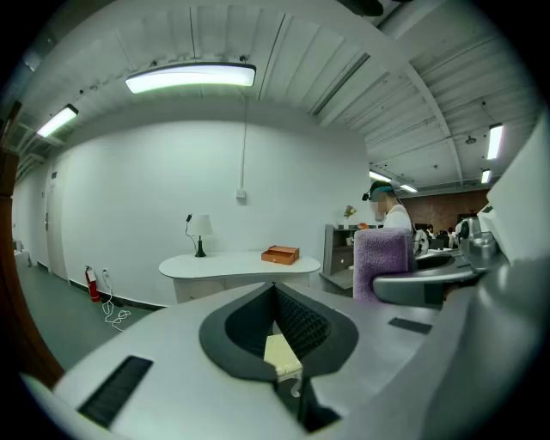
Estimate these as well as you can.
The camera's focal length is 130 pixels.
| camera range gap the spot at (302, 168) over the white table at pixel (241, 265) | 54.4 cm. |
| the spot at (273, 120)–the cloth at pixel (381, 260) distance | 175.8 cm. |
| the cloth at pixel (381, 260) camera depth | 10.8 cm. |
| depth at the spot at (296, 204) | 141.6 cm. |
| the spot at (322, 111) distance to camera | 138.7 cm. |
